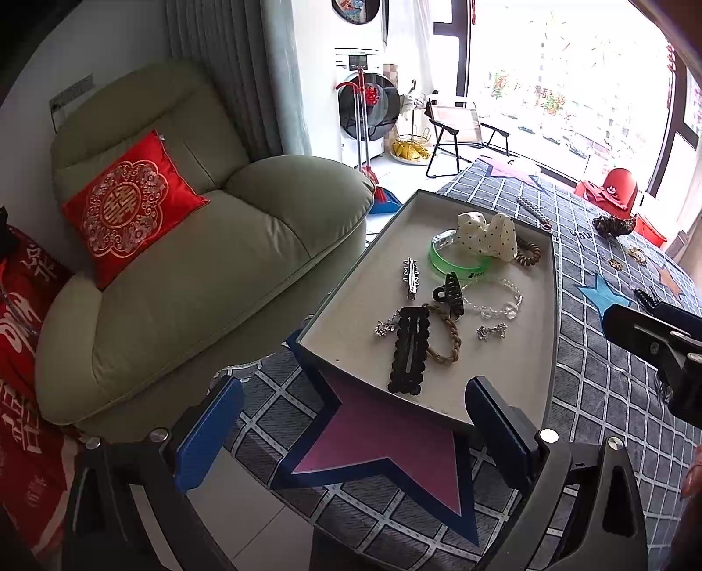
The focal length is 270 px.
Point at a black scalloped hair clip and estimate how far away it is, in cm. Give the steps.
Pixel: (413, 328)
Opposite edges: (395, 347), (426, 352)
Span in pixels = sqrt((426 - 395)^2 + (352 - 347)^2) = 31 px
True span ≈ 2.8 cm
Distance = focal length * true span / span in pixels = 270 * 2.8 / 31 = 24.4 cm
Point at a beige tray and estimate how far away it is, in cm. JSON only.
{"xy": [517, 363], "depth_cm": 21.8}
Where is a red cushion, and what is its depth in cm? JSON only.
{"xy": [140, 197], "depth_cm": 54.2}
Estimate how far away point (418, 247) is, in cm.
32.6
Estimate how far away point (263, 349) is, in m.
0.567
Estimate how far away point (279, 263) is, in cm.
50.7
